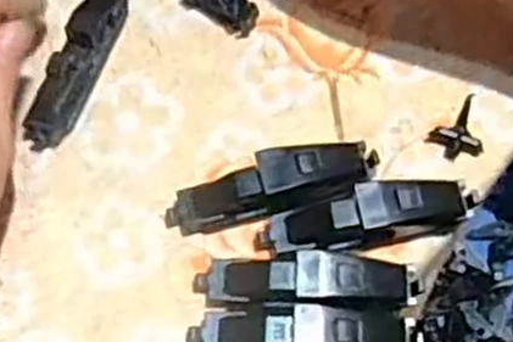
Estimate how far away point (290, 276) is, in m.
0.302
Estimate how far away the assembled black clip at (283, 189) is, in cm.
32.5
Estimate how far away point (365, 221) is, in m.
0.311
